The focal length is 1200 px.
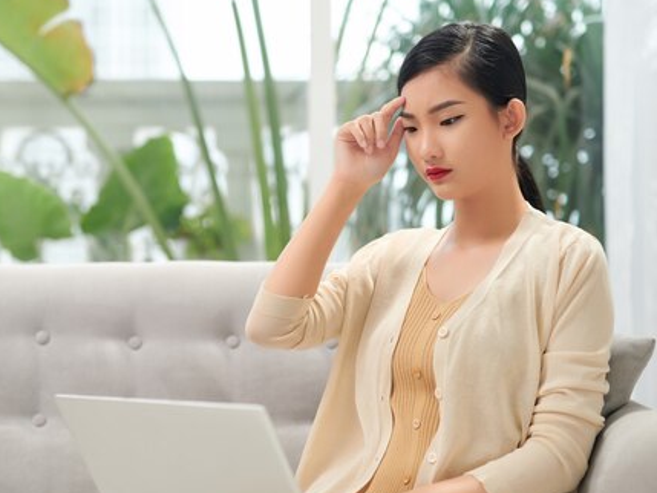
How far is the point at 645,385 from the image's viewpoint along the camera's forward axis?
10.6ft

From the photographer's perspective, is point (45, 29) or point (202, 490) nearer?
point (202, 490)

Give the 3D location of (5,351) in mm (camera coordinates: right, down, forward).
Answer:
(-597, 194, 2188)

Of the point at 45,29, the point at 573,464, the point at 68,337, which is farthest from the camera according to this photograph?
the point at 45,29

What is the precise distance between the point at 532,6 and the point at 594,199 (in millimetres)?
607

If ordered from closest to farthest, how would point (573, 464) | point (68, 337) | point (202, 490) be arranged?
point (202, 490), point (573, 464), point (68, 337)

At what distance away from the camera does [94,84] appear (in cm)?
361

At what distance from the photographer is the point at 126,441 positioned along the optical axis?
4.55ft

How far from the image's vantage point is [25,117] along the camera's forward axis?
3.59m

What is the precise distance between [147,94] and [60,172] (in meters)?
0.36

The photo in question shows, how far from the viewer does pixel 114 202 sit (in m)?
3.57

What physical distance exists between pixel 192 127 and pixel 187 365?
1583 millimetres

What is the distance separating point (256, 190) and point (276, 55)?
16.2 inches

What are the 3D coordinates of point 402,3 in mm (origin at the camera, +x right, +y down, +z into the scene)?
(220, -730, 3629)

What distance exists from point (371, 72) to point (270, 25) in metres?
0.34

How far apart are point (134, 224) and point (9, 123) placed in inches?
18.9

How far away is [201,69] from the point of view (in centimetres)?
363

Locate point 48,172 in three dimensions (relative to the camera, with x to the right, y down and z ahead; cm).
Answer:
(-84, -22, 358)

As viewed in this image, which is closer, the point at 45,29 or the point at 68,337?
the point at 68,337

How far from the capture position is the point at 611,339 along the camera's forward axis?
5.53ft

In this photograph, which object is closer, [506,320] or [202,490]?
[202,490]

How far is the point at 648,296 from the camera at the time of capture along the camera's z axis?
324 cm

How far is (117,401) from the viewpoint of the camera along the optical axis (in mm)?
1343
